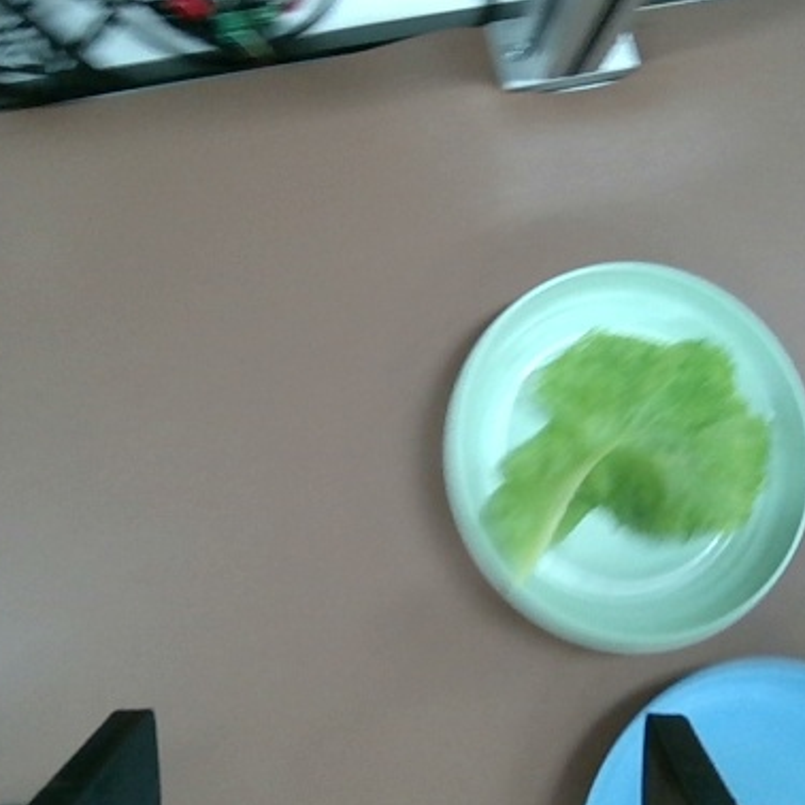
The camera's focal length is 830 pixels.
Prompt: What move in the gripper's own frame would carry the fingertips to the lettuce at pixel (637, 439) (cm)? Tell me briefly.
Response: Shift 10.6 cm right, 4.3 cm up and 26.9 cm forward.

